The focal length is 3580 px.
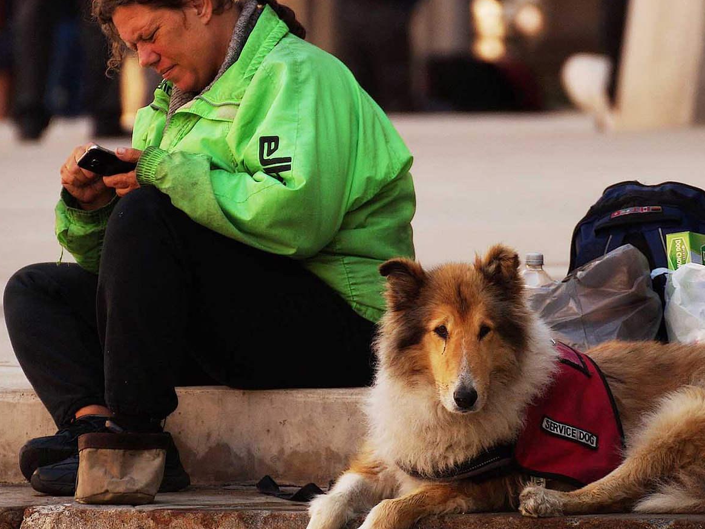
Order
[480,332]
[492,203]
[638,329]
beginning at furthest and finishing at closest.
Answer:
[492,203]
[638,329]
[480,332]

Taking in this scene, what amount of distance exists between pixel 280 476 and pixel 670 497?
5.29ft

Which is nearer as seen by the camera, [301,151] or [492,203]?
[301,151]

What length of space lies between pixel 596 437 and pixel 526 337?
0.36 meters

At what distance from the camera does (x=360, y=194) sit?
9445 millimetres

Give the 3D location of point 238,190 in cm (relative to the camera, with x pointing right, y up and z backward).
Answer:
(-29, 19, -916)

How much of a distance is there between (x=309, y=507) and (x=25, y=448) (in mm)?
1039

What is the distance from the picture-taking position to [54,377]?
981 centimetres

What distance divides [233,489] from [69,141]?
61.8ft

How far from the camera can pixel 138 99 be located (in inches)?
1586

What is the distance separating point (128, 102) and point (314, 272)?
35.0m

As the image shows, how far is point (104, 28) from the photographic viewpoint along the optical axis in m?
10.1

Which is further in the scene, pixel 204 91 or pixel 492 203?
pixel 492 203

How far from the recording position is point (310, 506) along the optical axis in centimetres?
884

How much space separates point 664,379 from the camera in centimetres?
908

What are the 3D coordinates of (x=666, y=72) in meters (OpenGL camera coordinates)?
(2.45, 1.49, -27.94)

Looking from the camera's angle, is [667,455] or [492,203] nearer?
[667,455]

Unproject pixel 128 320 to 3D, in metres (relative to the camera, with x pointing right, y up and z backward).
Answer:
(-0.57, -0.14, -9.09)

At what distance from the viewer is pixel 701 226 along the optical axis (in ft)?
35.1

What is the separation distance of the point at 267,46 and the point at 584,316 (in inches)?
49.8

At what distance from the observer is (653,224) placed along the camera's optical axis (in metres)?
10.7

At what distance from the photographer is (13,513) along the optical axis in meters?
9.12

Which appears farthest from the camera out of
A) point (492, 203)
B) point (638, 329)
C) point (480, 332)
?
point (492, 203)
